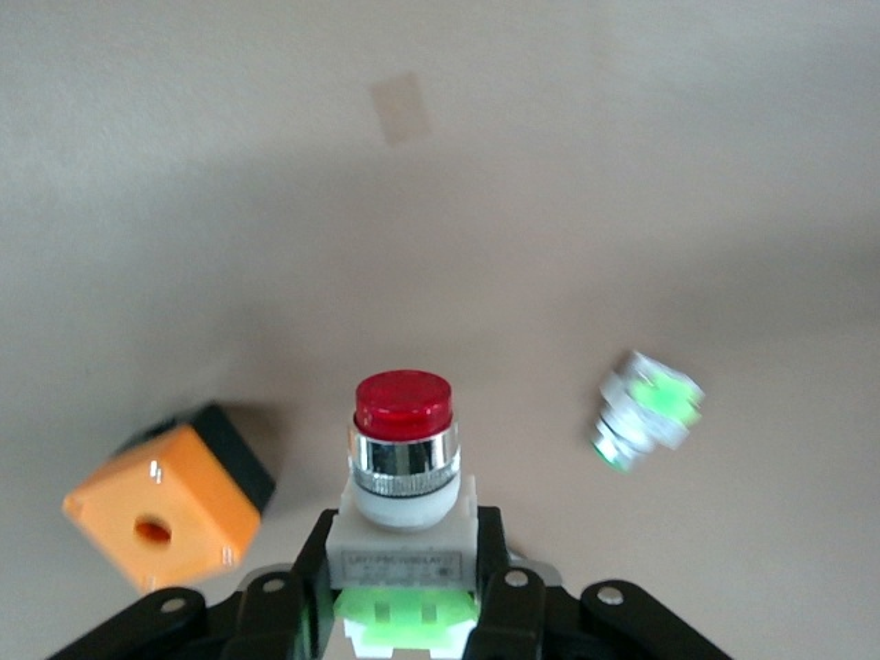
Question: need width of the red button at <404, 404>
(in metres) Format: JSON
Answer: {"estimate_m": 0.022}

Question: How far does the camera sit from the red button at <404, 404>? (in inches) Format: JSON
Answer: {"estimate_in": 4.9}

